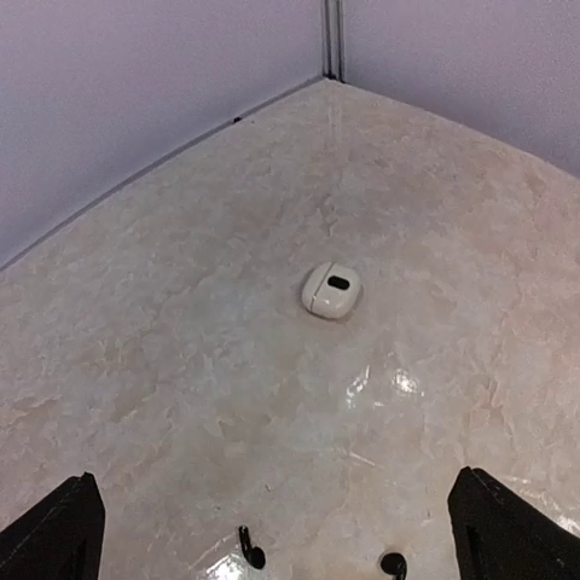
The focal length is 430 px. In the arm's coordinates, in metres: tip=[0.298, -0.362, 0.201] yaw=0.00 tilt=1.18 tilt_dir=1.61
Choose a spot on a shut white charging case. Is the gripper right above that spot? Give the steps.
Shut white charging case: pixel (331, 289)
Going straight down, the gripper lands at: (302, 563)
Error right in the picture ≈ 0.035 m
Error up in the picture ≈ 0.212 m
Picture right, in the arm's axes = (cos(yaw), sin(yaw)) = (cos(0.00), sin(0.00)) = (1.000, 0.000)
Picture up, in the arm's axes = (-sin(yaw), cos(yaw)) = (0.000, 1.000)
Move = error right · picture right + error up · picture up = 0.035 · (1.000, 0.000) + 0.212 · (0.000, 1.000) = (0.035, 0.212) m
Target = tip + move = (0.298, -0.362) + (0.035, 0.212) = (0.333, -0.150) m
Distance to move = √(0.035² + 0.212²) = 0.215 m
Lined up (within 0.02 m)? 0.215 ≥ 0.02, so no
